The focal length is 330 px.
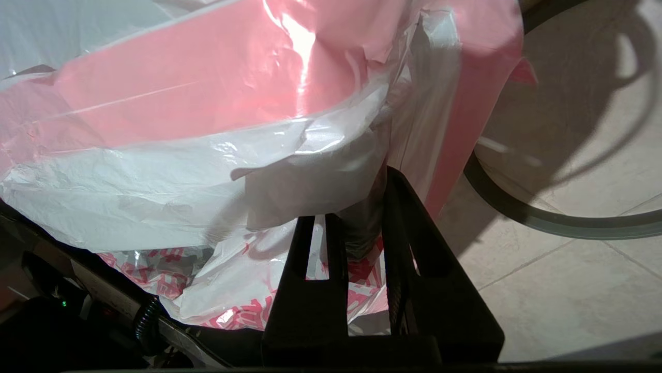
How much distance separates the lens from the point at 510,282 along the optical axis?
0.477 meters

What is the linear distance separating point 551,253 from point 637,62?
23.5 centimetres

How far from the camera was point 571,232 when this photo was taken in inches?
14.53

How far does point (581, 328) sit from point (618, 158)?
0.921ft

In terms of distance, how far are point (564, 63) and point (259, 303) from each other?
12.72 inches

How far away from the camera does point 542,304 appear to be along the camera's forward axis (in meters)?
0.477

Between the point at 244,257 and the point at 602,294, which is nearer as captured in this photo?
the point at 244,257

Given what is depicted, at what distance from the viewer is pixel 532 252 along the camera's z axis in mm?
430

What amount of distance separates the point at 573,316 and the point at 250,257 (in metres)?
0.501

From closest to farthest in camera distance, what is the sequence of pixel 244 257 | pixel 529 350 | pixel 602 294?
1. pixel 244 257
2. pixel 602 294
3. pixel 529 350

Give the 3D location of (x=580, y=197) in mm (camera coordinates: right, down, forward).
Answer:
(267, 10, 360)

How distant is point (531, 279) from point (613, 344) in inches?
5.84

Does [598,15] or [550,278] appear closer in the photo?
[598,15]

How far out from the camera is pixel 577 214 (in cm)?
37.4

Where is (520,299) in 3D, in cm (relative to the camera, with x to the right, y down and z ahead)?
(27.4, 16.3, 48.8)

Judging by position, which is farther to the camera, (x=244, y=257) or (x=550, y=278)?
(x=550, y=278)

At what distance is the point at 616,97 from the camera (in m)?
0.295

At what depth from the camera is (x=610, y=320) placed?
441 mm

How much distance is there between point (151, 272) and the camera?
0.224 m

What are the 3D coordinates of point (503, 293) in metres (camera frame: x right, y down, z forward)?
(0.253, 0.158, 0.496)

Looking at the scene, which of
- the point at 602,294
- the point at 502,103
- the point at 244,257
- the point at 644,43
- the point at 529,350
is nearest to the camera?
the point at 244,257

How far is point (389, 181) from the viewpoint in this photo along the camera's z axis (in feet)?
0.388

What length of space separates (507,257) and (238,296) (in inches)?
15.65
